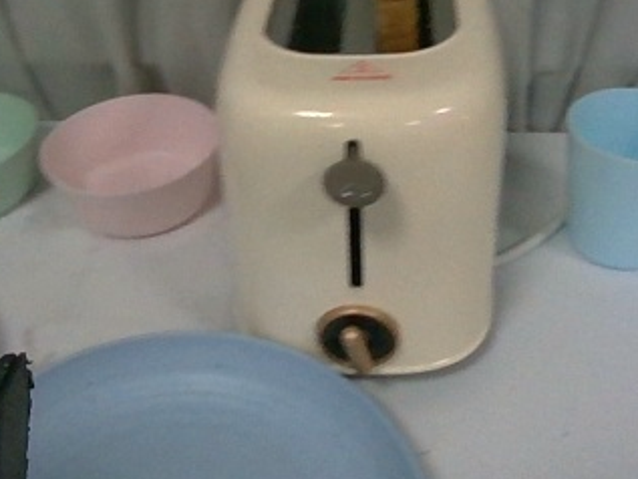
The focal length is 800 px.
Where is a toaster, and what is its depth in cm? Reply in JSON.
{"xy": [361, 153], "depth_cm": 32.2}
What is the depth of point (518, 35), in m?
0.51
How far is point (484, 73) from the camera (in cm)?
33.5
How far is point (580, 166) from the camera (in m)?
0.44
